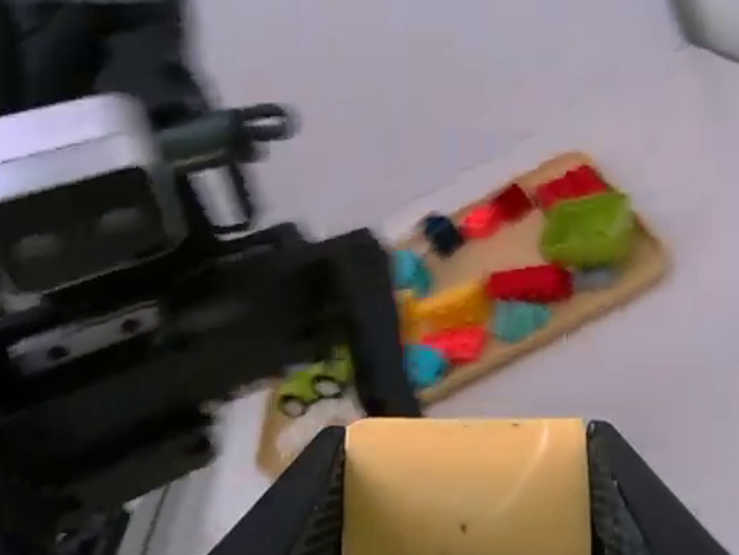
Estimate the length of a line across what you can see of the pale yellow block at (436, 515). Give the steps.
Actual size ≈ 3.1 cm
Edges: (345, 515), (588, 515)
Apparent size = 588 - 345 = 243 px
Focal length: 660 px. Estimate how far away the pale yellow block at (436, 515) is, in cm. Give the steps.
Distance from the camera = focal length * actual size / apparent size = 660 * 3.1 / 243 = 8.4 cm
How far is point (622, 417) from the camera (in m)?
0.409
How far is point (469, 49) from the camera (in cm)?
80.1
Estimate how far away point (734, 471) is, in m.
0.343
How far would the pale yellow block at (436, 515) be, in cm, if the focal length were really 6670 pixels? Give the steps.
Distance from the camera = focal length * actual size / apparent size = 6670 * 3.1 / 243 = 85.1 cm
